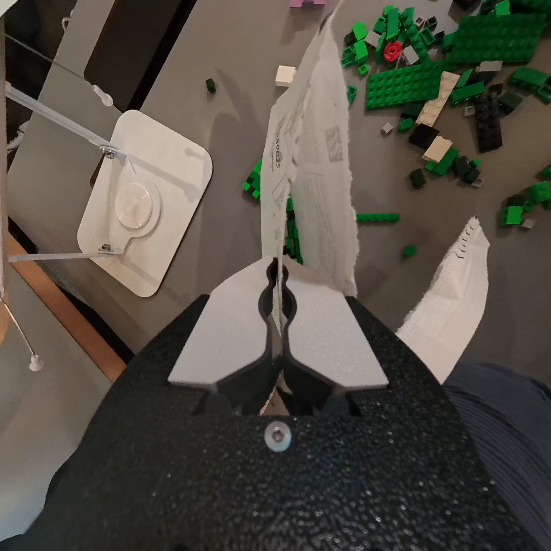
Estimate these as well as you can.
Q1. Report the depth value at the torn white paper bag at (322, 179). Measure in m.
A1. 0.10 m

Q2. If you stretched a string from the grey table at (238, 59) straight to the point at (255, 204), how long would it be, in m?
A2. 0.17 m

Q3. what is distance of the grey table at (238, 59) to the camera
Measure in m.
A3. 0.28 m

